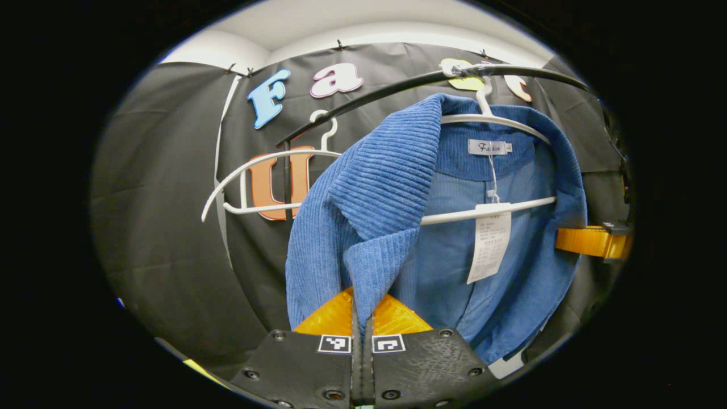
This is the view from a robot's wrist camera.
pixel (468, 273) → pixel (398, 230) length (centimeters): 10.5
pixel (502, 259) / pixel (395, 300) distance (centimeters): 12.7
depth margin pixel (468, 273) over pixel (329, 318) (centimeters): 5.4
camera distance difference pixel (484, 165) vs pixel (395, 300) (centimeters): 2.4
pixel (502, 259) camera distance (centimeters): 13.8
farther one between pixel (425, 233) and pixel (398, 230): pixel (425, 233)
